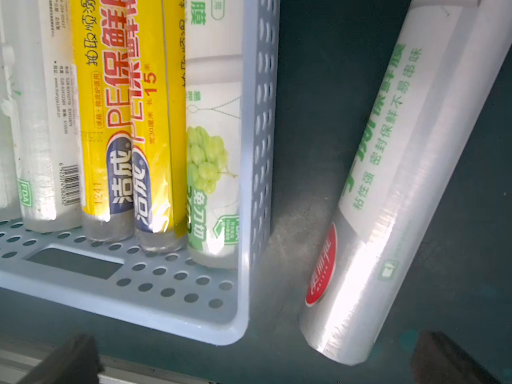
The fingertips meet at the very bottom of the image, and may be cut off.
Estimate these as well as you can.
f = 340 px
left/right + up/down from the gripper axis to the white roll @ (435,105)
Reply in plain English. To line the gripper up with the white roll @ (435,105) in its own frame, it should move 0.08 metres right and 0.04 metres up.
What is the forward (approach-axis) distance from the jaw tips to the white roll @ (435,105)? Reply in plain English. The fingertips would draw even with the white roll @ (435,105) after a forward move of 0.09 metres.
